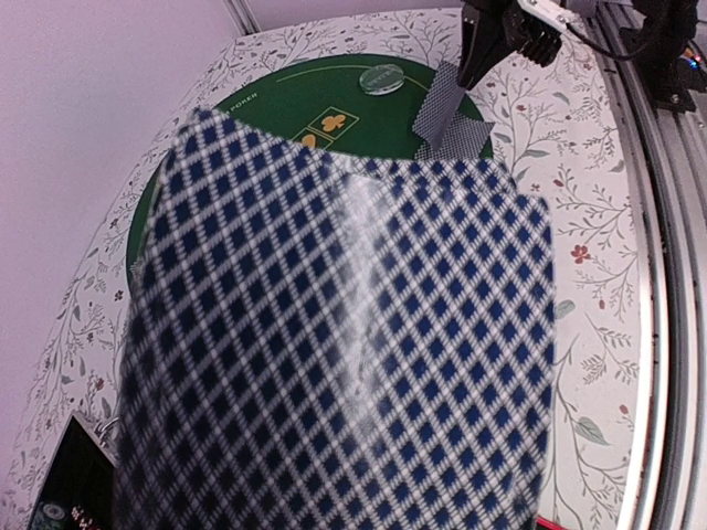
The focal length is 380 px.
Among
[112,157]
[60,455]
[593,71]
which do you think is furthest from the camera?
[112,157]

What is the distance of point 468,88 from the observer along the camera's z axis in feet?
1.012

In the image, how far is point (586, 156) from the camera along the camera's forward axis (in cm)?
32.9

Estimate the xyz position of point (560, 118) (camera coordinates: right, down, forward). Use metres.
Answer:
(0.238, -0.160, 0.361)

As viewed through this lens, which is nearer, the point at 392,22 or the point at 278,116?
the point at 278,116

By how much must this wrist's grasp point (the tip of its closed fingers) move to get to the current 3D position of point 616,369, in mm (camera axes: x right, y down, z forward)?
(205, 33, 139)

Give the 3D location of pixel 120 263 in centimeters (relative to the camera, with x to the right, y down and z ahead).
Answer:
(-31.3, 0.4, 44.9)

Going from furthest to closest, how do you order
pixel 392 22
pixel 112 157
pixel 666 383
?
pixel 392 22, pixel 112 157, pixel 666 383

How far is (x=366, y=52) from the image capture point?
1.714ft

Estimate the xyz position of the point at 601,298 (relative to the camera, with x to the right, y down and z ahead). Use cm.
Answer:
(20.7, 3.2, 26.3)

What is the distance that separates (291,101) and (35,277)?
458mm

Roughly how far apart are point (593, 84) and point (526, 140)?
0.154 metres

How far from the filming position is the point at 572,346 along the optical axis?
0.254 m

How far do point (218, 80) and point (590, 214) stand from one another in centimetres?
63.9

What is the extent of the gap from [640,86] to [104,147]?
78.3cm

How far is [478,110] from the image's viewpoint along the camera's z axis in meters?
0.397

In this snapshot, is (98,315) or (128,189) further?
(128,189)

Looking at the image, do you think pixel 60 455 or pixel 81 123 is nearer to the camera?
pixel 60 455

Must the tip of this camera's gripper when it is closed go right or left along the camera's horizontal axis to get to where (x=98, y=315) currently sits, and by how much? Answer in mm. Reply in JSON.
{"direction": "left", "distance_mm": 332}

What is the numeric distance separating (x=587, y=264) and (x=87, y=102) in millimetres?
680

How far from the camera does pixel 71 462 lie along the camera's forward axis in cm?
29.5

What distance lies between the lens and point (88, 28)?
0.412m

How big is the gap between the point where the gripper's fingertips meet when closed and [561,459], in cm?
21.7

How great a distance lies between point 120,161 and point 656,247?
0.738 meters

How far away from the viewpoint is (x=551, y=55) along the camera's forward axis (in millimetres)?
198

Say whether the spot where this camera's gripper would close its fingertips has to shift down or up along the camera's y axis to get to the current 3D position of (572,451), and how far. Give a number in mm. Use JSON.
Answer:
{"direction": "down", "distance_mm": 87}

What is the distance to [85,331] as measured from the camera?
1.350 ft
